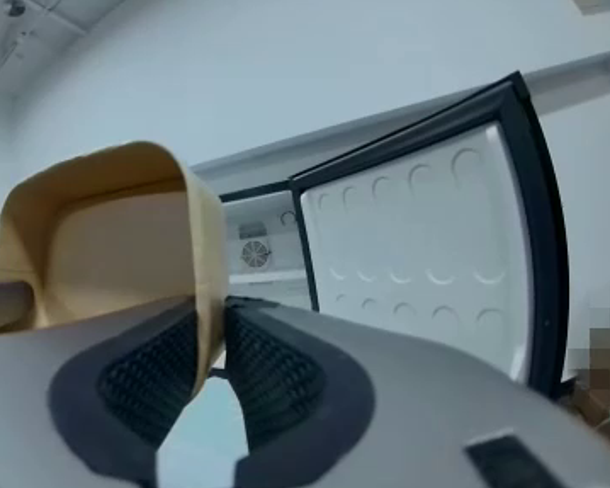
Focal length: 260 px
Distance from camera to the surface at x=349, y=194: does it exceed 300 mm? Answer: yes
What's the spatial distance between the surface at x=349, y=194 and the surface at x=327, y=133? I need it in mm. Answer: 754
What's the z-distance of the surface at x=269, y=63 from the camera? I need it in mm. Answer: 1025
